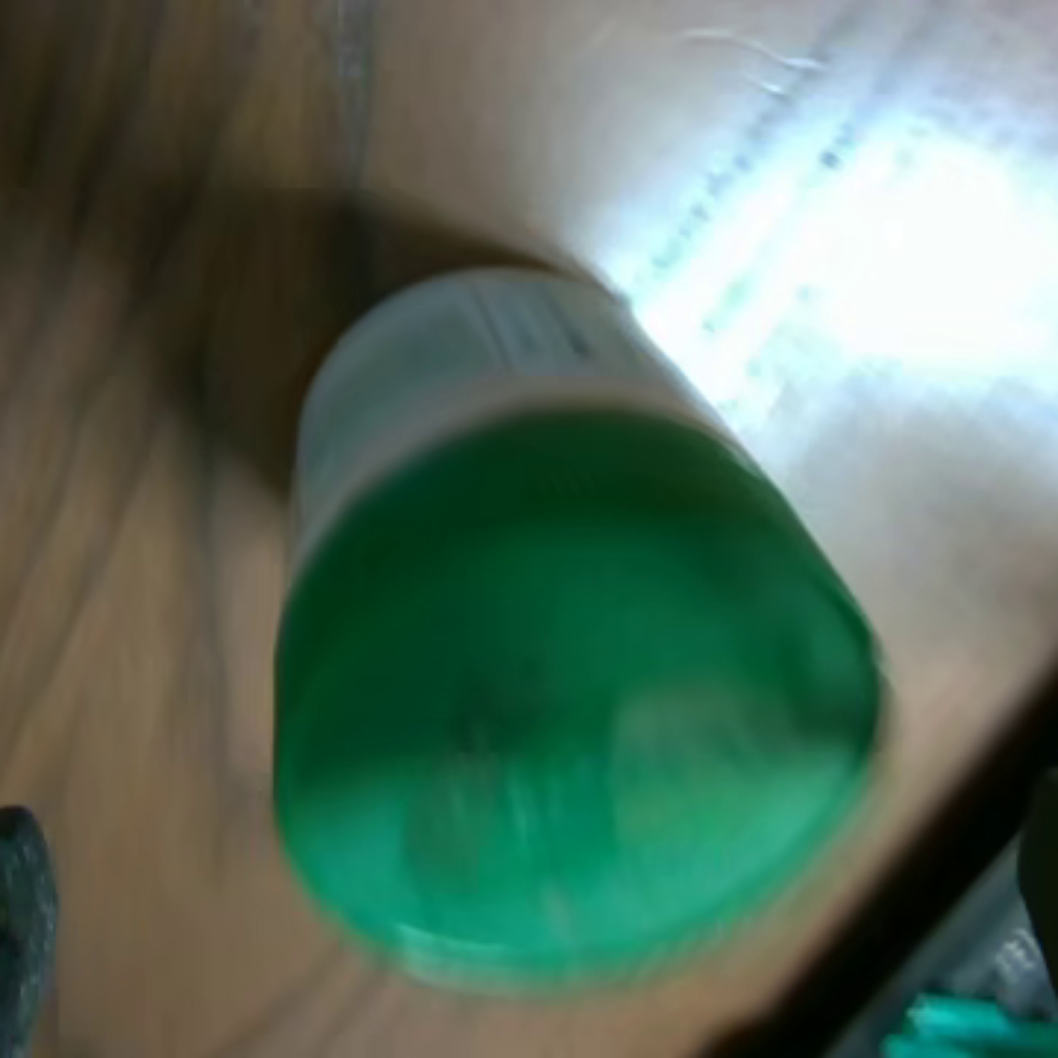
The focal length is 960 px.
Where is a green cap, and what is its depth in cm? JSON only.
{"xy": [580, 674], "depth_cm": 8.7}
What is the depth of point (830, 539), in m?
0.195
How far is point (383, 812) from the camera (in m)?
0.092
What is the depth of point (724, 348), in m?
0.170
